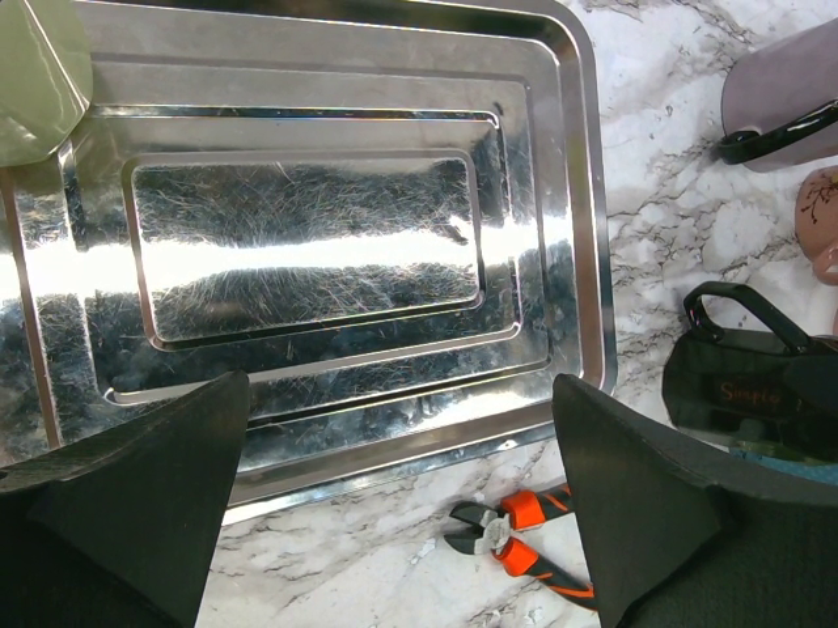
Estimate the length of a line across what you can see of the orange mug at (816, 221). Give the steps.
True size ≈ 8.5 cm
Edge pixels: (816, 172), (816, 276)
Size in the image = 276 − 172 = 104 px
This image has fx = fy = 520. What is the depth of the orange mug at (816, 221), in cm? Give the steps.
Depth = focal length × true size / size in the image = 520 × 8.5 / 104 = 42.5 cm
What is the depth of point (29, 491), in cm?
6.7
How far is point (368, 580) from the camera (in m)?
0.282
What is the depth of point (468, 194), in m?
0.294
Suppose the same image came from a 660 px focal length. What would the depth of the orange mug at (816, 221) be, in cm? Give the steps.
Depth = focal length × true size / size in the image = 660 × 8.5 / 104 = 53.9 cm
